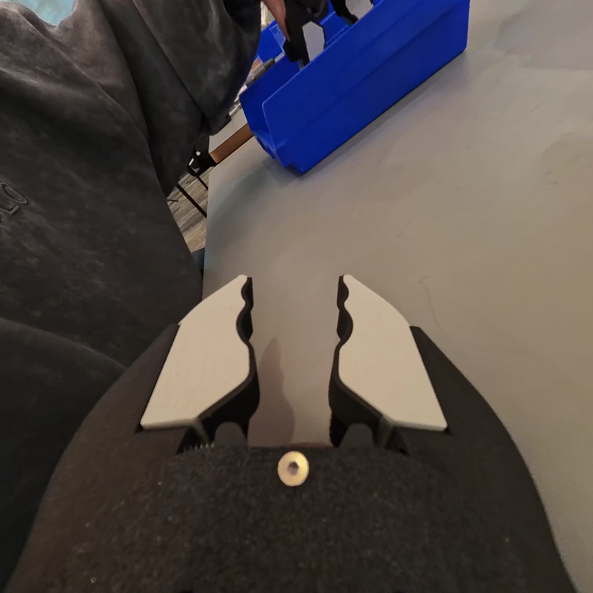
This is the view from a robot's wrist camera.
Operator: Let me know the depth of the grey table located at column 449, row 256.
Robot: 17.5 centimeters
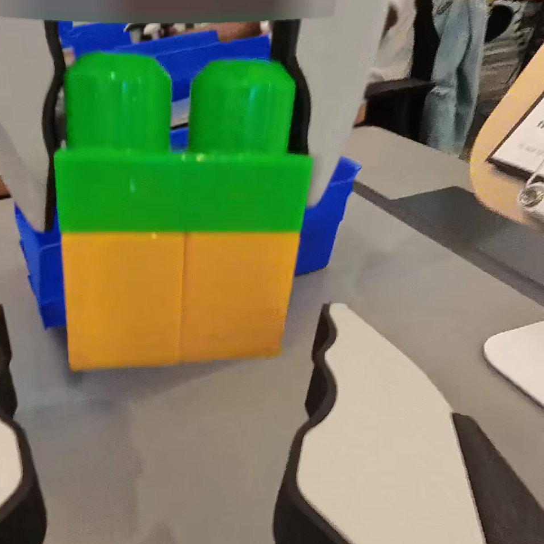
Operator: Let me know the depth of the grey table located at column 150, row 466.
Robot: 27.4 centimeters
